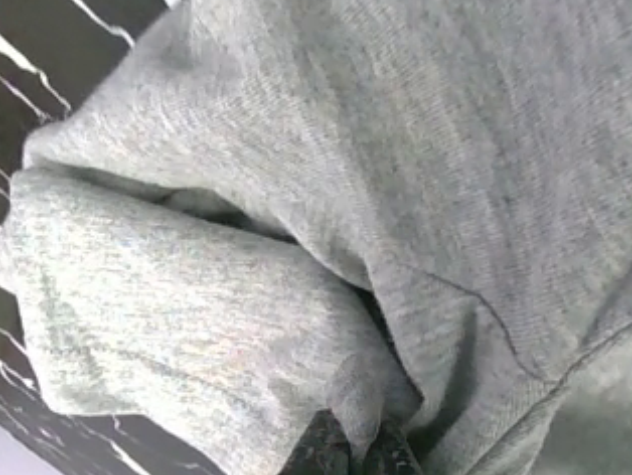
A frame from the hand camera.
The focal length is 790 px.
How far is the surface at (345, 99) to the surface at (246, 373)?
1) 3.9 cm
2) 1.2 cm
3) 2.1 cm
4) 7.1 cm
4
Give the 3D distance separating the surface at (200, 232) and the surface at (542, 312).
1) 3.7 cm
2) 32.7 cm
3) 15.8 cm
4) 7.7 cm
4
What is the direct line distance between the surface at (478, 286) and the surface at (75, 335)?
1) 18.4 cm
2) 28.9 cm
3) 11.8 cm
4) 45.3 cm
3
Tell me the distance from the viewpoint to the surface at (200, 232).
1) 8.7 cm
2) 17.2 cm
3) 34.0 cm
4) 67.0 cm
2
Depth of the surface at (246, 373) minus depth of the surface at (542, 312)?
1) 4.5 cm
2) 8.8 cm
1
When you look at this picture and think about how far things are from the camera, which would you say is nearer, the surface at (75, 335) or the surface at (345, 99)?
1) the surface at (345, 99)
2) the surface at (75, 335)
1
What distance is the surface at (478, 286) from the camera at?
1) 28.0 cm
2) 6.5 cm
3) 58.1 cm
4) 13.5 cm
4
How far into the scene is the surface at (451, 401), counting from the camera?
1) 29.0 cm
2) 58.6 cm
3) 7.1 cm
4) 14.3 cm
4
